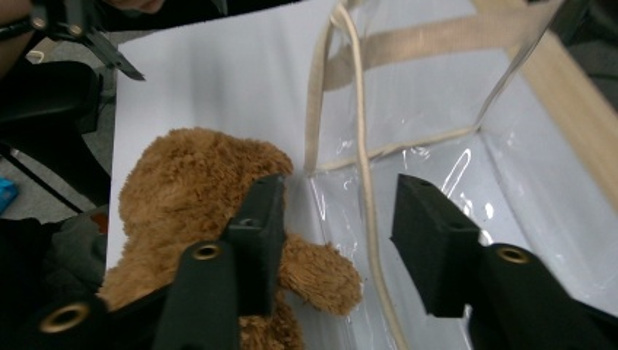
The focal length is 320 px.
<question>distance from camera to the bear at pixel (190, 190) (m)? Return JSON.</question>
<answer>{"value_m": 0.22}</answer>
<question>Depth check: is the surface at (343, 264) in front of the surface at (163, 229) from the camera's point of view? Return JSON.</question>
<answer>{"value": false}</answer>
<question>Next, the distance between the bear at pixel (190, 190) and the surface at (343, 264). Use m. Return JSON.</question>
<answer>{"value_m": 0.12}</answer>
<question>Distance of the surface at (264, 117) from the lens (m)? Return JSON.</question>
<answer>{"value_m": 0.38}</answer>
<question>Pick the nearer of the surface at (31, 193) and the surface at (368, 56). Return JSON.</question>
<answer>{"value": "surface at (368, 56)"}</answer>
